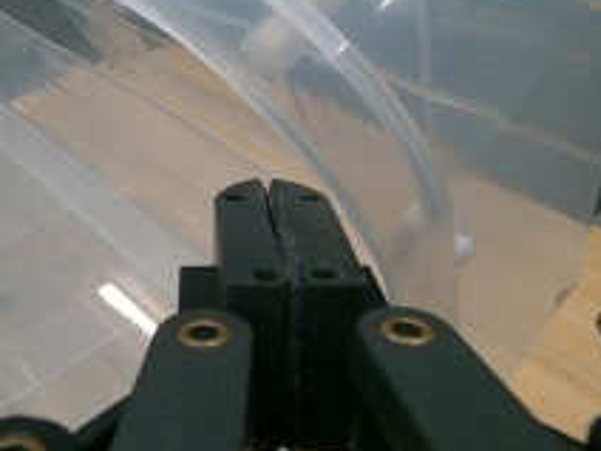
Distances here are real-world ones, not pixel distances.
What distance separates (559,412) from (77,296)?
0.869 ft

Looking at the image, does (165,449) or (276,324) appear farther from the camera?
(276,324)

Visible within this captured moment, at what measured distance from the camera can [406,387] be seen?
6.4 cm

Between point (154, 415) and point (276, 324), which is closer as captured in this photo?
point (154, 415)

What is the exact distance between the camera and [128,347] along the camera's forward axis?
29.6 cm

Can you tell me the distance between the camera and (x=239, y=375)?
0.213ft

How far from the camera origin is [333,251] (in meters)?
0.091

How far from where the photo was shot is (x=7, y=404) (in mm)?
267

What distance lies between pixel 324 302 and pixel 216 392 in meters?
0.024

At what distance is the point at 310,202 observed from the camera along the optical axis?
4.44 inches

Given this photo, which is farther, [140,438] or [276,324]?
[276,324]

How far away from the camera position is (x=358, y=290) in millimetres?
83

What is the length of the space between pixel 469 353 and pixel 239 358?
0.025 meters

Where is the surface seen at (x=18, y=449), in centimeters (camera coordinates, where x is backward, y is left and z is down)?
(-5.4, 2.5, 2.0)

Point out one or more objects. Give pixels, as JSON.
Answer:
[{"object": "clear wall", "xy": [525, 131]}]

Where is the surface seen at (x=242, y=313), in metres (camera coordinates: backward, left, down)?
(-0.081, 0.008, 0.011)

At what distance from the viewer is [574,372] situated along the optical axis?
38.1 centimetres

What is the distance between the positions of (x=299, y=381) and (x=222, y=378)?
0.87 inches
